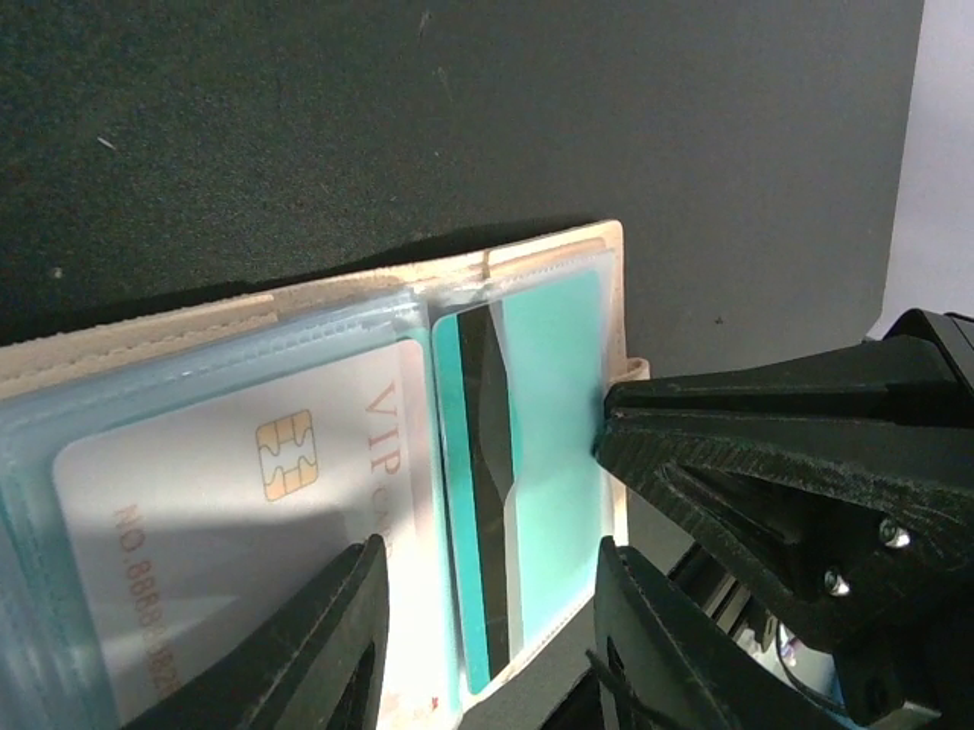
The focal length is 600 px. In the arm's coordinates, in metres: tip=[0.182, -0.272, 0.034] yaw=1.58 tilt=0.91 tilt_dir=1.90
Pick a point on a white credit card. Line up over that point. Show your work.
White credit card: at (207, 508)
Where the gripper would land: (418, 542)
Offset right in the image ~ -0.037 m
Offset up in the image ~ 0.019 m
Image right, in the arm's axes = (cos(yaw), sin(yaw)) = (cos(1.58), sin(1.58)) = (-0.009, 1.000)
Image up, in the arm's axes = (-sin(yaw), cos(yaw)) = (-1.000, -0.009)
Move = offset right * image right + offset up * image up = -0.037 * (-0.009, 1.000) + 0.019 * (-1.000, -0.009) = (-0.019, -0.037) m
Goal = tip + move = (0.182, -0.272) + (-0.019, -0.037) = (0.163, -0.309) m
Distance to move = sqrt((-0.019)**2 + (-0.037)**2) = 0.042 m
Lined up already (within 0.02 m)? 0.042 >= 0.02, so no
